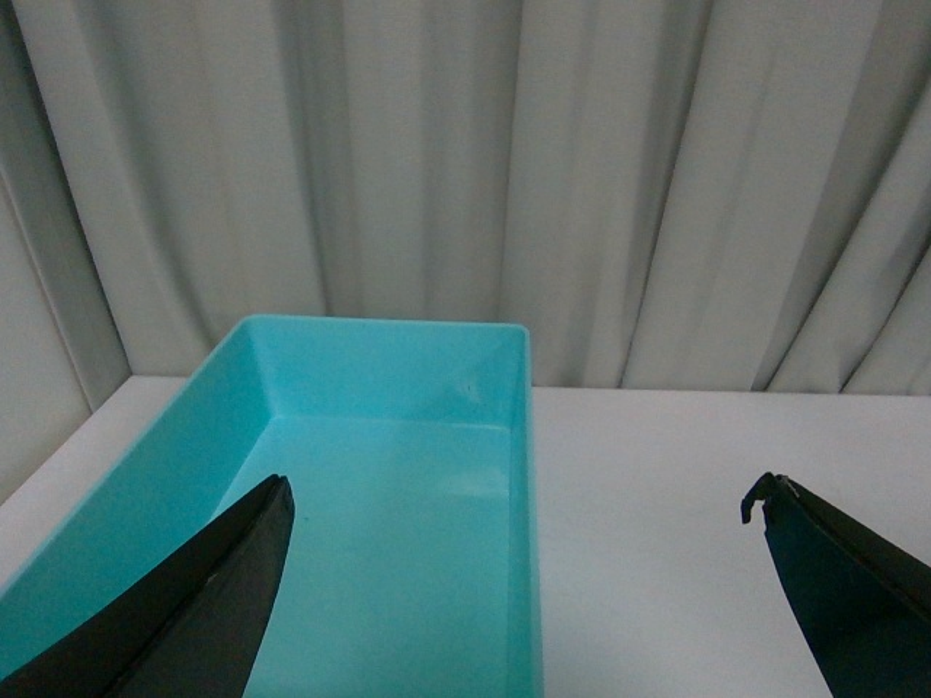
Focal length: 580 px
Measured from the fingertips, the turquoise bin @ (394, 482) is 37.5 centimetres away.
